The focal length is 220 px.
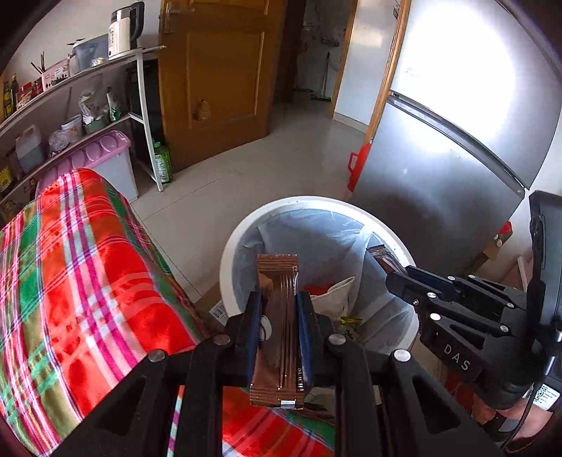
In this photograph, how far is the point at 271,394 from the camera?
0.08 meters

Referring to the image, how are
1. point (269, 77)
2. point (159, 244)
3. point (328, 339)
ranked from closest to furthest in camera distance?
1. point (328, 339)
2. point (159, 244)
3. point (269, 77)

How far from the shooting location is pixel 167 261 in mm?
749

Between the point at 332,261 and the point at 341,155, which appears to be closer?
the point at 332,261

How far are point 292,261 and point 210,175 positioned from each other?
111.4cm

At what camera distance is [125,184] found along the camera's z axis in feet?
2.65

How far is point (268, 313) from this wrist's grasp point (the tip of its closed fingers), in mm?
23

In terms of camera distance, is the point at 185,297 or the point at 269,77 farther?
the point at 269,77

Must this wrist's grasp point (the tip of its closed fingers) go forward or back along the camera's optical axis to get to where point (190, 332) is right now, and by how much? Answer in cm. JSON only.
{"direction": "forward", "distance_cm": 1.9}

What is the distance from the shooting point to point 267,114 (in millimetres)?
1353

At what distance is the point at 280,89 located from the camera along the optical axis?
2.20m

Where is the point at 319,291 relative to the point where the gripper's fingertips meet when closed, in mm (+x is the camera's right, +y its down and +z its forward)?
(74, 53, 240)

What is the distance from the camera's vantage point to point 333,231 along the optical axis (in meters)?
0.33

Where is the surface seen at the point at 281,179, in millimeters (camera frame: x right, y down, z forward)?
(20, -346, 1172)

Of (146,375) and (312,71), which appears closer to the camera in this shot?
(146,375)

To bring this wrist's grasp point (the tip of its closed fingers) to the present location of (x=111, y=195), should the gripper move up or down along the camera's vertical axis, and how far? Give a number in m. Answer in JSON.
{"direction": "up", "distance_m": 0.109}

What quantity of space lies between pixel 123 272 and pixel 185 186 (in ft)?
3.28

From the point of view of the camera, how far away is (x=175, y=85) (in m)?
0.76

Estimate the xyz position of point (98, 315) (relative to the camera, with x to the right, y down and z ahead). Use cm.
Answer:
(-14.1, 5.8, 11.8)

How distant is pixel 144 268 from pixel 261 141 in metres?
1.50

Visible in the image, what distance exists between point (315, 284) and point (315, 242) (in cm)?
8.9

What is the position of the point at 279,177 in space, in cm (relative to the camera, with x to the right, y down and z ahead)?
(0.7, -36.1, 117.9)

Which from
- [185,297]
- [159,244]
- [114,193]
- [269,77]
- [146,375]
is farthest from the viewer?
[269,77]

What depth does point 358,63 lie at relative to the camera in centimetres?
153.1

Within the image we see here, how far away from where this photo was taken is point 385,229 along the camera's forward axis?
0.28 meters

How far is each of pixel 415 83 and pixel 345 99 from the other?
197.1cm

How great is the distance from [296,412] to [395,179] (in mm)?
621
